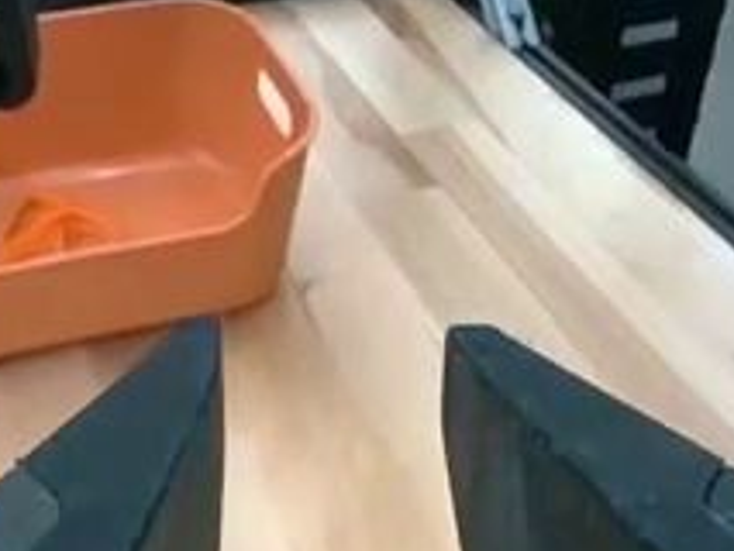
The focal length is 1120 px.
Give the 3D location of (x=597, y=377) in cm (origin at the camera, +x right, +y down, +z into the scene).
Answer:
(8.3, 3.6, 42.7)

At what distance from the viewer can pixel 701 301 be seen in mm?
465

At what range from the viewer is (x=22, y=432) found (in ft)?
1.269

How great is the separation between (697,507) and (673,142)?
0.829 m

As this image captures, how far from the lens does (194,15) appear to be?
1.583 feet

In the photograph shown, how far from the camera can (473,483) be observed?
0.321 ft

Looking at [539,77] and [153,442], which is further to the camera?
[539,77]

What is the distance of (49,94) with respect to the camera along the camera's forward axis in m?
0.481

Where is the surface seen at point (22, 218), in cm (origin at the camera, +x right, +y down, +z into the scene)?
(-15.1, -2.5, 47.5)

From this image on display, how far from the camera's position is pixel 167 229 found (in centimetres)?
48.0

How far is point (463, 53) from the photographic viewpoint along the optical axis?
63.0cm

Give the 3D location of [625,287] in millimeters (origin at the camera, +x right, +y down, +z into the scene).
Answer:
(103, 4, 471)

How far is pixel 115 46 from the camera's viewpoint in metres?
0.481

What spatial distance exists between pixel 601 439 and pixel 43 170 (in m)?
0.450

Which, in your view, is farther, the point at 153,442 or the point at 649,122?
the point at 649,122

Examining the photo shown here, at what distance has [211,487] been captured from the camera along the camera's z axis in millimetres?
91

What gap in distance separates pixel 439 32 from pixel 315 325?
0.887 ft

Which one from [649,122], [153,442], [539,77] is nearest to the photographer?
[153,442]

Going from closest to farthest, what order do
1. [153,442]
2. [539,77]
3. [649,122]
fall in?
1. [153,442]
2. [539,77]
3. [649,122]

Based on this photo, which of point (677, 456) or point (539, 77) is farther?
point (539, 77)

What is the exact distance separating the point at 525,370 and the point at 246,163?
1.346 ft

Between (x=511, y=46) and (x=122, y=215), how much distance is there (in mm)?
263

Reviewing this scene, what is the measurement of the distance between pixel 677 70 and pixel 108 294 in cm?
55.1
